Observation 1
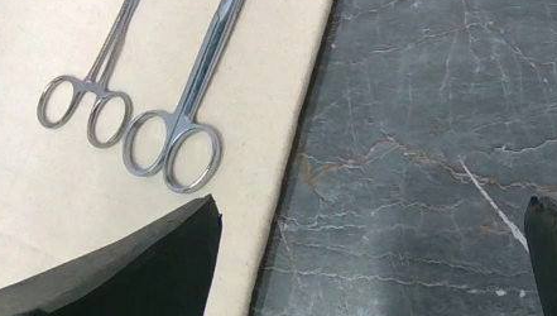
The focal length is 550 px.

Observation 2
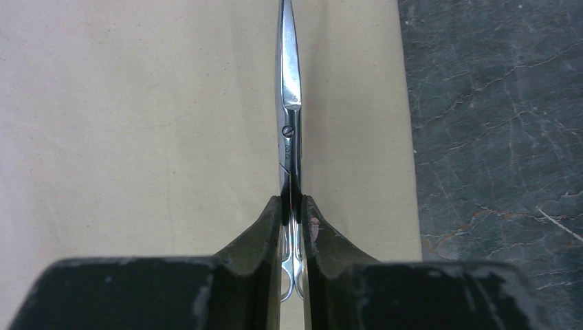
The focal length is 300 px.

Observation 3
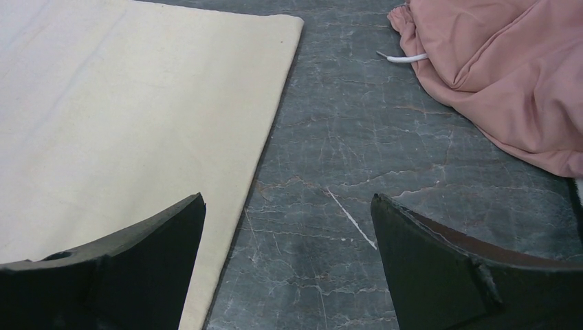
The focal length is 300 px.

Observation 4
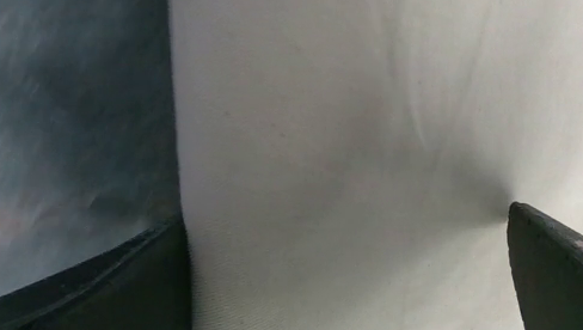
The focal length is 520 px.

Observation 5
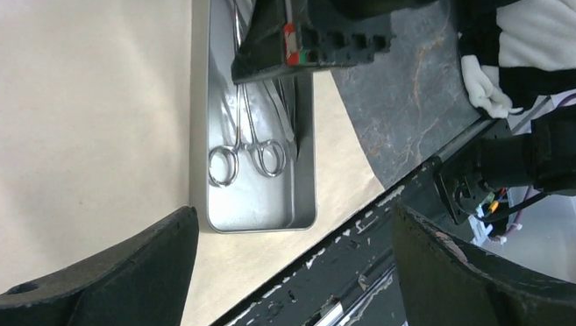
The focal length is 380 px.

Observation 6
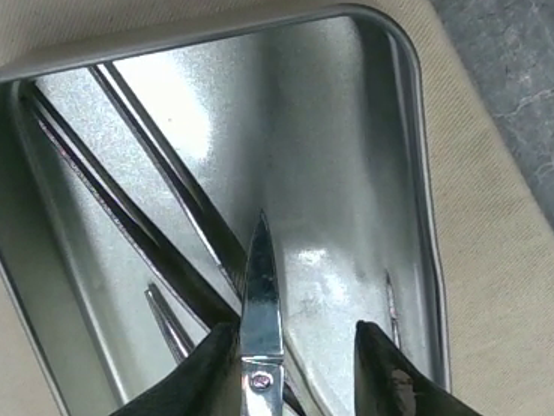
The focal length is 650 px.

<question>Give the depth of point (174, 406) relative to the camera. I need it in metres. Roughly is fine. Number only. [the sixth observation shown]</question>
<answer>0.09</answer>
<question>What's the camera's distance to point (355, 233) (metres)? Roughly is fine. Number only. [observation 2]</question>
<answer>0.17</answer>
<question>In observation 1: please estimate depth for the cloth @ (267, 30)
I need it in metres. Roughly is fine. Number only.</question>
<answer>0.25</answer>
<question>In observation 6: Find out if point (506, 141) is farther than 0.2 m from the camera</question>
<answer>No.</answer>
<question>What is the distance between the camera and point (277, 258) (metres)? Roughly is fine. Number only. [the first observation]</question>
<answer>0.22</answer>
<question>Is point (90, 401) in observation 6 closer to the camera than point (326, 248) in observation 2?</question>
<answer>No.</answer>
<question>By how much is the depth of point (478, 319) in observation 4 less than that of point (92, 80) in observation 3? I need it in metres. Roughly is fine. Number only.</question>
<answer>0.17</answer>
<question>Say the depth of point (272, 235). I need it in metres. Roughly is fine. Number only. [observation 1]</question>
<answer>0.23</answer>
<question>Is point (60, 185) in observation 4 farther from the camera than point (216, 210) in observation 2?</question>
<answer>No.</answer>
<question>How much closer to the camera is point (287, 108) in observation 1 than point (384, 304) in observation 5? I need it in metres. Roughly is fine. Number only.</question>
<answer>0.11</answer>
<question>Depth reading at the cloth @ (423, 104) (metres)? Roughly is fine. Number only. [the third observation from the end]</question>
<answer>0.16</answer>
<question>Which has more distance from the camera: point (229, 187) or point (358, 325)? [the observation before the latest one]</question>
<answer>point (358, 325)</answer>
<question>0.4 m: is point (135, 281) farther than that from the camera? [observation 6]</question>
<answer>No.</answer>
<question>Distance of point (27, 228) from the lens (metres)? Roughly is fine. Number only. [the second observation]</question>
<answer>0.19</answer>
